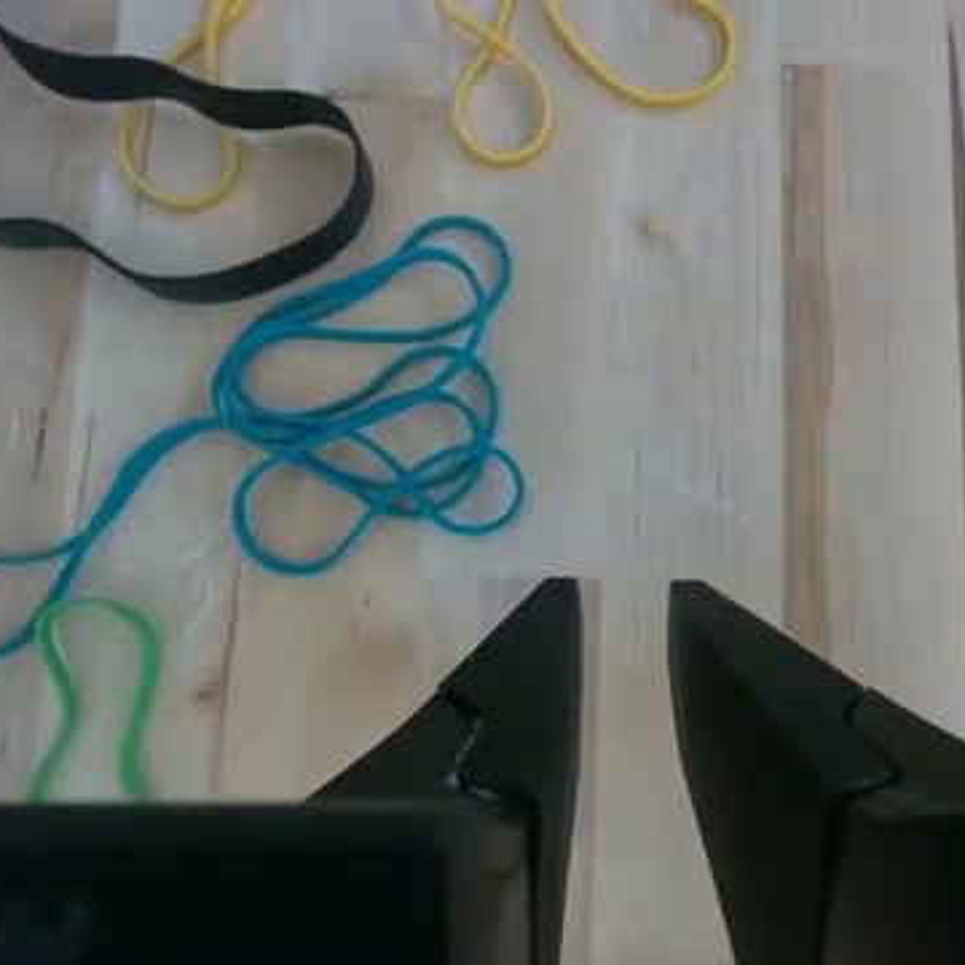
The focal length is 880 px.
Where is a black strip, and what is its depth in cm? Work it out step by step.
Pixel: (148, 84)
Edge pixels: (49, 249), (101, 57)
Size in the image = √((101 - 49)² + (249 - 57)²) = 199 px
Actual size ≈ 5.2 cm
Distance from the camera = focal length × actual size / size in the image = 880 × 5.2 / 199 = 23.0 cm
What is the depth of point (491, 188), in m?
0.223
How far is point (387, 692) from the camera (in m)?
0.205
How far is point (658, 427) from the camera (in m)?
0.213
